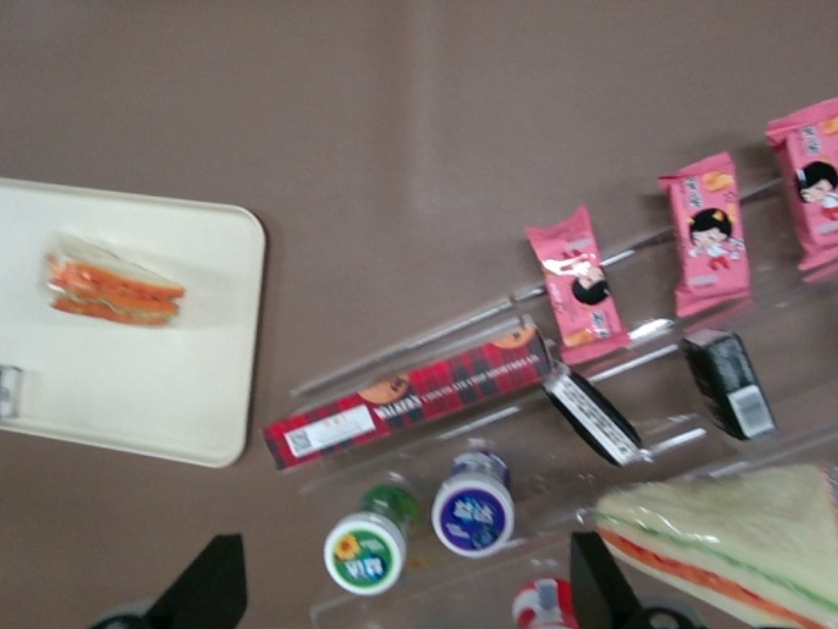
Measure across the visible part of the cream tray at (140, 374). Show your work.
Actual size ~ 27.0 cm
Opposite edges: (97, 446), (127, 194)
Apparent size = sqrt((127 - 97)**2 + (446 - 194)**2) = 254 px
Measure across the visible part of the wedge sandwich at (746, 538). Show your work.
Actual size ~ 9.7 cm
Opposite edges: (718, 609), (776, 467)
Apparent size = sqrt((776 - 718)**2 + (609 - 467)**2) = 153 px
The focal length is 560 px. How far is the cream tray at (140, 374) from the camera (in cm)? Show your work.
Distance = focal length * actual size / apparent size = 560 * 27.0 / 254 = 59.5 cm
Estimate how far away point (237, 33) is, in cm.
54.4
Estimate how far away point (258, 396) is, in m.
0.567
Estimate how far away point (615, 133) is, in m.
0.507
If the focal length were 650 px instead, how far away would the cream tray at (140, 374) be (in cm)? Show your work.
Distance = focal length * actual size / apparent size = 650 * 27.0 / 254 = 69.1 cm
